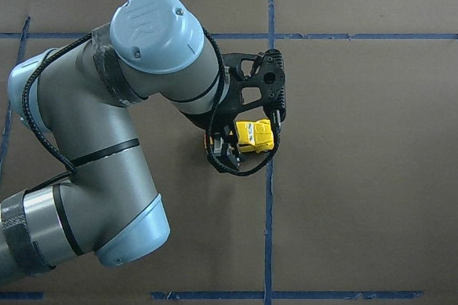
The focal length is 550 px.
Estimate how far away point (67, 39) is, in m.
0.893
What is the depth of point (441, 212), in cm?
79.7
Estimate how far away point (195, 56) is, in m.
0.525
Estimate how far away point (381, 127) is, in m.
0.845
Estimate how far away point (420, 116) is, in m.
0.853
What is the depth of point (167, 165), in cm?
82.2
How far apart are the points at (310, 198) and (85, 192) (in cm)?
36.6
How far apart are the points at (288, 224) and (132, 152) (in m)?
0.319
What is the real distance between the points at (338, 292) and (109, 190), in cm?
38.5
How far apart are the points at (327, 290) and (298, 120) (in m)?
0.252
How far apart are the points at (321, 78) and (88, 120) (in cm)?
43.4
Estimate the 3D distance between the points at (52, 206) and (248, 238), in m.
0.335
